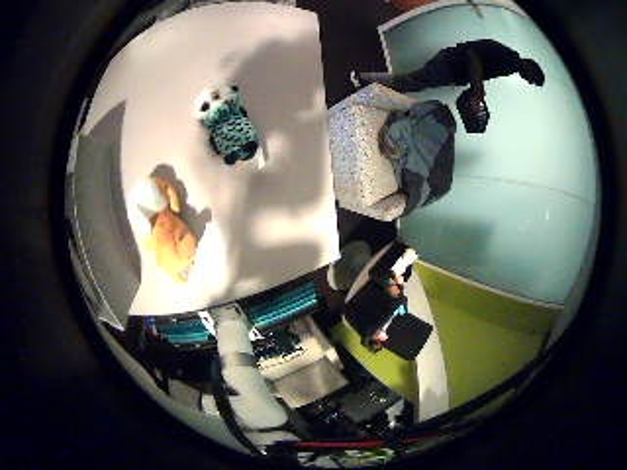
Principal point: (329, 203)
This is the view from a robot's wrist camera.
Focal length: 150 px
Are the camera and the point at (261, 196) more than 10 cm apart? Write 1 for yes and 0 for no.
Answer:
1
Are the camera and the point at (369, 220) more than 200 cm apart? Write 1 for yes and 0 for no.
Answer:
0
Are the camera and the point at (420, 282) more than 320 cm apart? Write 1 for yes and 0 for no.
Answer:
0
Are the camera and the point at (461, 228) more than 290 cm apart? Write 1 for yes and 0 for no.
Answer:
0
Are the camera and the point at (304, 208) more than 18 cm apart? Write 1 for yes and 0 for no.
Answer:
1
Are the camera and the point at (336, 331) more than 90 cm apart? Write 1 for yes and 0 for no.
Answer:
1
